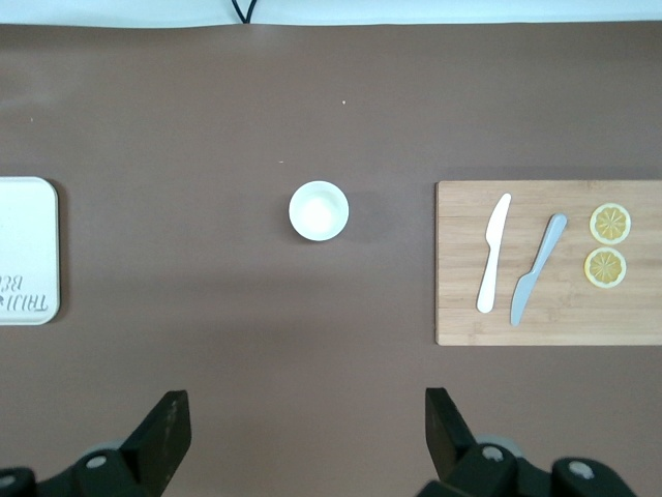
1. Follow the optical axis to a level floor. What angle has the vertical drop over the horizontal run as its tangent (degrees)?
88 deg
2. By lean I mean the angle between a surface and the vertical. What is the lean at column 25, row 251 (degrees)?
90 deg
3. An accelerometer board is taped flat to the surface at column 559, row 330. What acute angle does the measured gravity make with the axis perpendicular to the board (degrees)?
1 deg
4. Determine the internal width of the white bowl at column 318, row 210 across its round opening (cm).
6.7 cm
